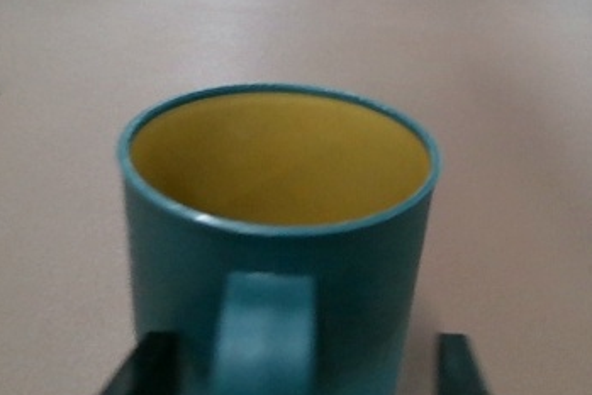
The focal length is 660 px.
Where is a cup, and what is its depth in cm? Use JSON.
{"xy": [277, 199], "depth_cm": 20.2}
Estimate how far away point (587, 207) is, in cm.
34.7
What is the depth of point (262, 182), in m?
0.200
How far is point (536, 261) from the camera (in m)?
0.296
